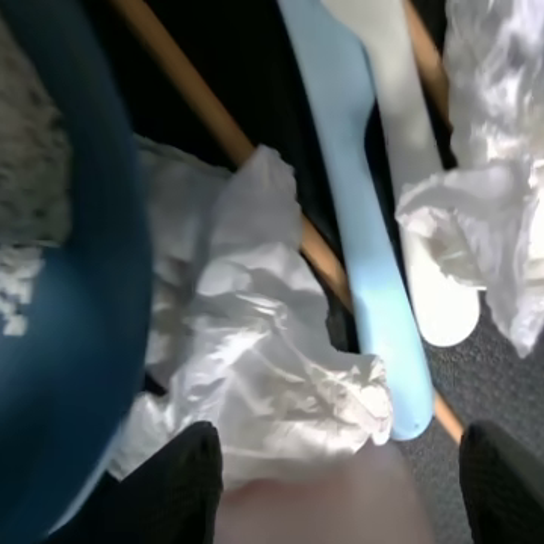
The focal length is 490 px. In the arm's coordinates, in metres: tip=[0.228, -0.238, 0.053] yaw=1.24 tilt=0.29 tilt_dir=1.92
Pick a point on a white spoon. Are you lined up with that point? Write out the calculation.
White spoon: pixel (445, 299)
Going straight down, the gripper lands at: (311, 377)
Gap right in the image ≈ 0.046 m
Gap up in the image ≈ 0.010 m
Image right, in the arm's axes = (cos(yaw), sin(yaw)) = (cos(1.24), sin(1.24)) = (0.325, 0.946)
Image up, in the arm's axes = (-sin(yaw), cos(yaw)) = (-0.946, 0.325)
Move = gap right × image right + gap up × image up = 0.046 × (0.325, 0.946) + 0.010 × (-0.946, 0.325) = (0.005, 0.047) m
New position = tip + move = (0.228, -0.238) + (0.005, 0.047) = (0.233, -0.191) m
Length of the move = √(0.005² + 0.047²) = 0.047 m
Lined up (within 0.02 m)? 0.047 ≥ 0.02, so no
